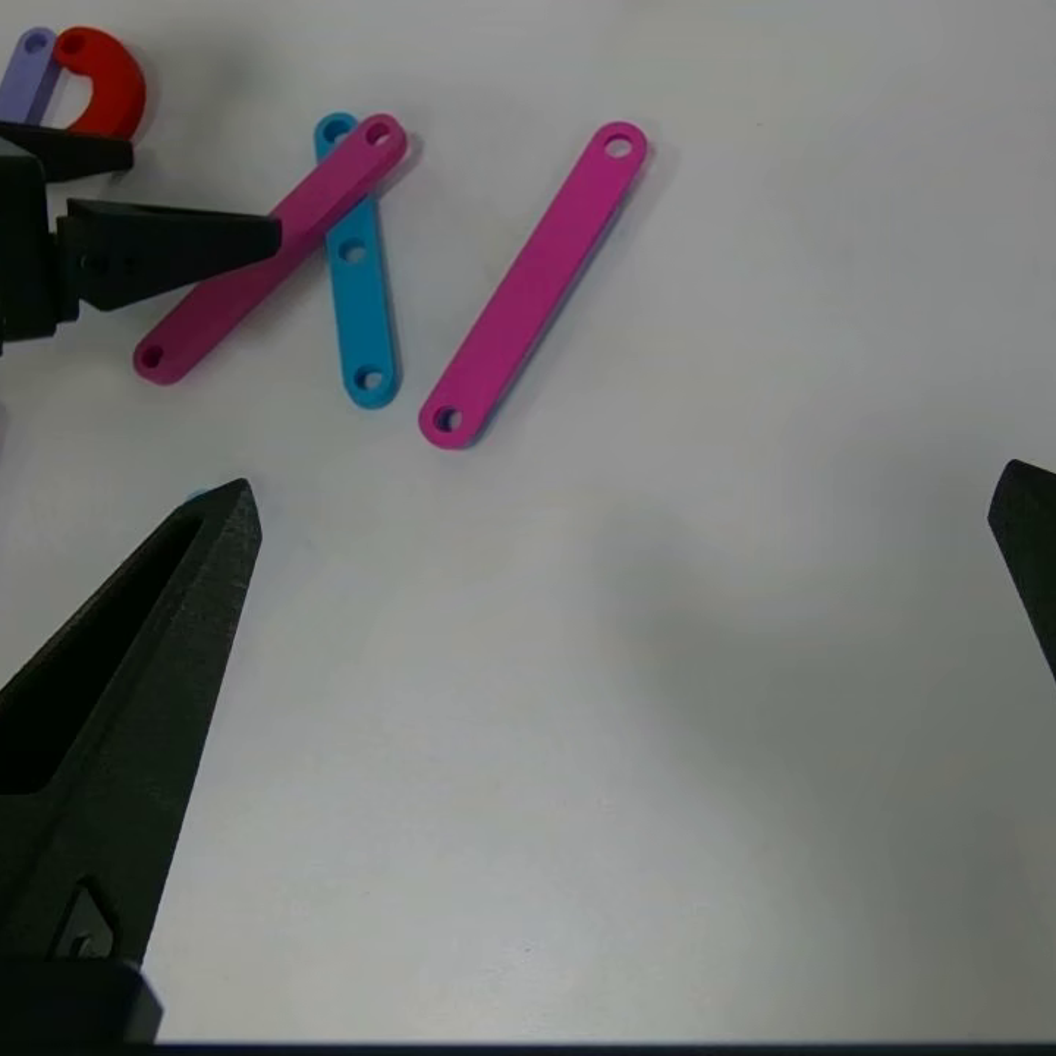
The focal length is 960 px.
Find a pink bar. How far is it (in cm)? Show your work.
Location: (365, 156)
Edges: (145, 378), (399, 126)
Apparent size = sqrt((399 - 145)^2 + (378 - 126)^2) = 358 px
Actual size ≈ 12.8 cm
Distance = focal length * actual size / apparent size = 960 * 12.8 / 358 = 34.3 cm
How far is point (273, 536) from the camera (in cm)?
32.1
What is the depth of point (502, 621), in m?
0.302
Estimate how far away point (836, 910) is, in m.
0.266
